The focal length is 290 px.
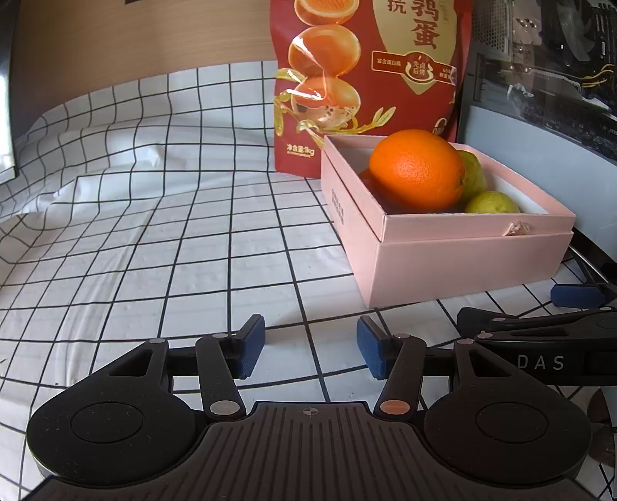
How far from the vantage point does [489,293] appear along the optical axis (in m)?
0.19

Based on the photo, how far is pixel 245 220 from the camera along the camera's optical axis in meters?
0.28

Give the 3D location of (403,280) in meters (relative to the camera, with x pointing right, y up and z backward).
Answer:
(0.059, -0.016, -0.173)

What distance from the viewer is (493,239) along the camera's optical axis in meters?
0.16

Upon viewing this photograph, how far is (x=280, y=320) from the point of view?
0.577 ft

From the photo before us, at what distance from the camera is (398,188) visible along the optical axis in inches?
7.76

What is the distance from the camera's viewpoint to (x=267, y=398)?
13.2 cm

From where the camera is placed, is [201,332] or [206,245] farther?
[206,245]

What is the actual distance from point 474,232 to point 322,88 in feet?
0.81

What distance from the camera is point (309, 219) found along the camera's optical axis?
27.9 centimetres

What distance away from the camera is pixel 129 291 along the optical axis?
19.2 centimetres

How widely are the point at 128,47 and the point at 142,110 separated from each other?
0.11 meters

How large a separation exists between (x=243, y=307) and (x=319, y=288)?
5.4cm

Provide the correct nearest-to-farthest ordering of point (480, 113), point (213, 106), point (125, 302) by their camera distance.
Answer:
point (125, 302) < point (480, 113) < point (213, 106)

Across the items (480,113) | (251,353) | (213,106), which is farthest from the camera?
(213,106)

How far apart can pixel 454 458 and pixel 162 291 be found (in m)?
0.20

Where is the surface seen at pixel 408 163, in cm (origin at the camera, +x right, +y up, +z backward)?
(7.0, 6.4, -18.7)

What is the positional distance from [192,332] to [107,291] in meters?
0.10

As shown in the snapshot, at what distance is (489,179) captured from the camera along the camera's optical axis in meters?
0.28

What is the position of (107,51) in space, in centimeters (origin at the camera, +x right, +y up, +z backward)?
(-30.4, 30.9, -27.1)

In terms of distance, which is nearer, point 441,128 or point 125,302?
point 125,302

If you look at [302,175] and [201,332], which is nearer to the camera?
[201,332]

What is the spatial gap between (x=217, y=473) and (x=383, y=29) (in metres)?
0.38
